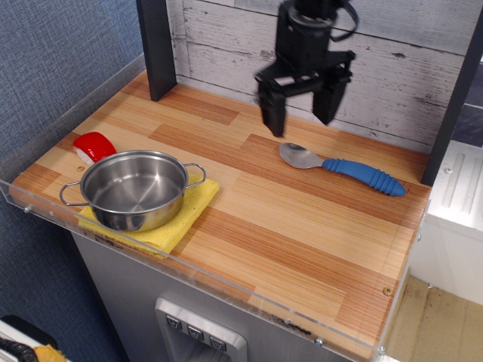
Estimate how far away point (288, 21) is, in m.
0.378
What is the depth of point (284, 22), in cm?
39.5
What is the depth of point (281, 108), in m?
0.409
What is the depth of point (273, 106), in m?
0.404
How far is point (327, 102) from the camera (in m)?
0.440
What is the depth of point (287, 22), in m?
0.390
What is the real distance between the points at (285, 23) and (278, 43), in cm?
2.5
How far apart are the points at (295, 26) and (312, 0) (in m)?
0.024
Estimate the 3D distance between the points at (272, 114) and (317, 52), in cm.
6.5
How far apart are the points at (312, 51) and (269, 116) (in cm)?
7.7
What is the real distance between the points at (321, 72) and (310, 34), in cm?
6.7
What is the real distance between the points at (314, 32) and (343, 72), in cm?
6.5
